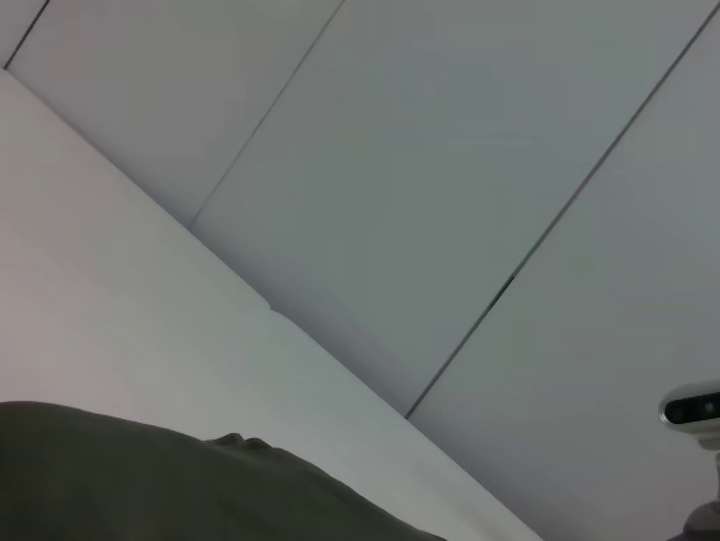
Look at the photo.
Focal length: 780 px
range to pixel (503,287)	91.2 centimeters
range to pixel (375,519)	52.6 centimeters
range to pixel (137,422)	45.2 centimeters
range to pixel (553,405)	88.1 centimeters
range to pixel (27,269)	57.4 centimeters
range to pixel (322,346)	97.6 centimeters
